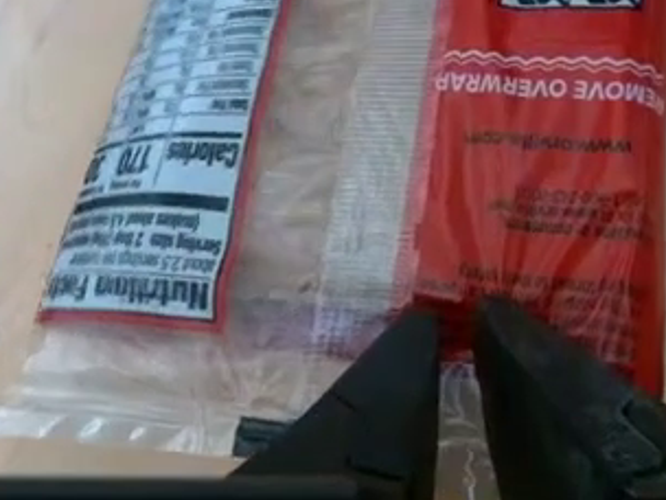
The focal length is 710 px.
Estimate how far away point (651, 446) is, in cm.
6.3
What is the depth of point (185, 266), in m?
0.089
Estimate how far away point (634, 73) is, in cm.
8.8
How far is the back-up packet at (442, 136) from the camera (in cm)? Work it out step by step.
True size ≈ 7.5 cm
Edge pixels: (105, 130), (662, 141)
Size in the image = √((662 − 105)² + (141 − 130)²) = 557 px
Distance = focal length × true size / size in the image = 710 × 7.5 / 557 = 9.6 cm
